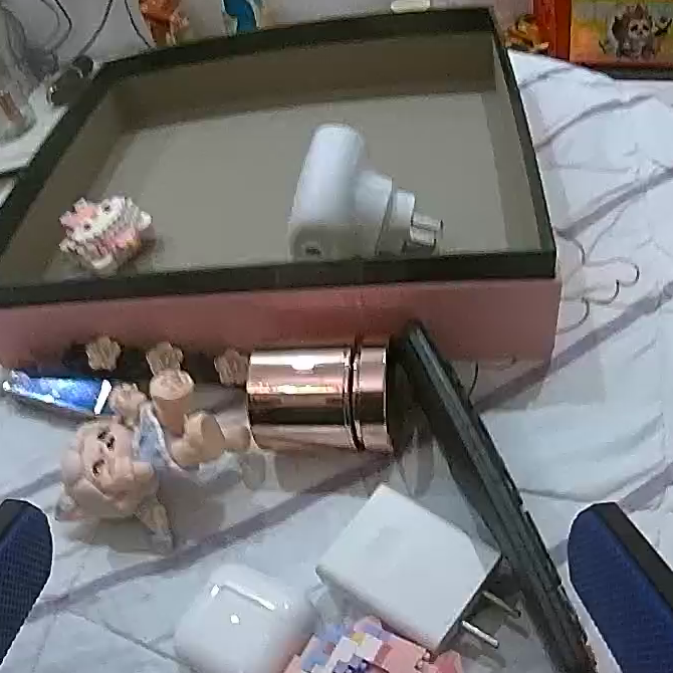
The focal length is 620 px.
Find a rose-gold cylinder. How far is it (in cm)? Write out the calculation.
Pixel: (303, 395)
Edge pixels: (247, 404), (390, 398)
Apparent span = √((390 - 247)² + (404 - 398)²) = 143 px
Actual span ≈ 5.2 cm
Depth = focal length · actual span / apparent span = 620 · 5.2 / 143 = 22.5 cm
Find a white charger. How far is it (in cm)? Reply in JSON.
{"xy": [398, 557], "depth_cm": 18.8}
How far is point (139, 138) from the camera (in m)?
0.43
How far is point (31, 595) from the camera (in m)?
0.10
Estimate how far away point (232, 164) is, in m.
0.38
